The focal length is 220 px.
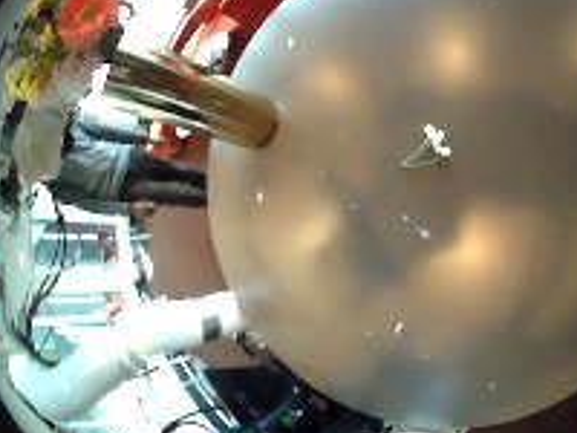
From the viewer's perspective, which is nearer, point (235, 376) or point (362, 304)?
point (362, 304)

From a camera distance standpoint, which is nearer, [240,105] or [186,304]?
[240,105]

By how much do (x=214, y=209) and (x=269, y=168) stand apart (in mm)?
209

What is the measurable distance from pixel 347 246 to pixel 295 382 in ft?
1.269

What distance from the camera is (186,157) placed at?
99.06 inches

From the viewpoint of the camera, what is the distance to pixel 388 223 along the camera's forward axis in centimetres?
23.0

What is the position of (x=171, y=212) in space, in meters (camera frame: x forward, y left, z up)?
(2.868, 1.605, 0.038)

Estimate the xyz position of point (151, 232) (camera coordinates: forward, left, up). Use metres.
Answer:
(3.602, 2.428, -0.306)

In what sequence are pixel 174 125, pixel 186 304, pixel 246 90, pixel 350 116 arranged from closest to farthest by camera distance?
1. pixel 350 116
2. pixel 174 125
3. pixel 246 90
4. pixel 186 304

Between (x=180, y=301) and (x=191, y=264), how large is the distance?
2134 millimetres

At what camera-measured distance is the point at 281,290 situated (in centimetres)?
35.6

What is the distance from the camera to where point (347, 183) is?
26.9 cm

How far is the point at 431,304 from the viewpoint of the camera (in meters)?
0.192

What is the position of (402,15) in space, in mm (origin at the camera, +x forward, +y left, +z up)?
(201, -147, 288)

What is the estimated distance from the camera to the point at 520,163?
0.413ft

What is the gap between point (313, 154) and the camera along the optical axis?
1.017 feet

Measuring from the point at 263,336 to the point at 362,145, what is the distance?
37.8cm

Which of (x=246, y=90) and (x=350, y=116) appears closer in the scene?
(x=350, y=116)

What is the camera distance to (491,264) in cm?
14.9

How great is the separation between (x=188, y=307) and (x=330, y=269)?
12.16 inches

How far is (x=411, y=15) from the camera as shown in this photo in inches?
7.54

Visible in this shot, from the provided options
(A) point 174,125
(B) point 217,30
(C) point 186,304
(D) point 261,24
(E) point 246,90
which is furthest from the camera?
(B) point 217,30

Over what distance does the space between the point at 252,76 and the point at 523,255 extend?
0.569m
